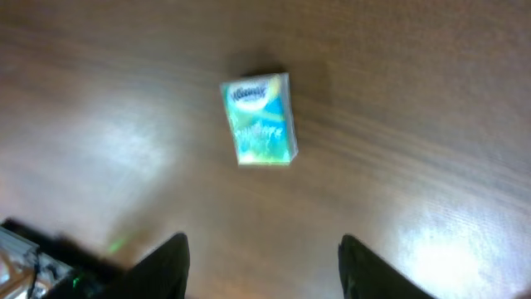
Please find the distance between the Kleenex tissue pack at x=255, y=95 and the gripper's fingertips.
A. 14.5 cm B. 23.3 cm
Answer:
A
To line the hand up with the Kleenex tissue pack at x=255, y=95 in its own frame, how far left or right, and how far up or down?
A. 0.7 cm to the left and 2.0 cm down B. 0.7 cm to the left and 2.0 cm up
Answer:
B
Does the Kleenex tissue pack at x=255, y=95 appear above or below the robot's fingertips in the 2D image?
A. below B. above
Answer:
B
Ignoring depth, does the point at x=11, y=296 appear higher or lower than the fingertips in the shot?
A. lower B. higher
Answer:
A
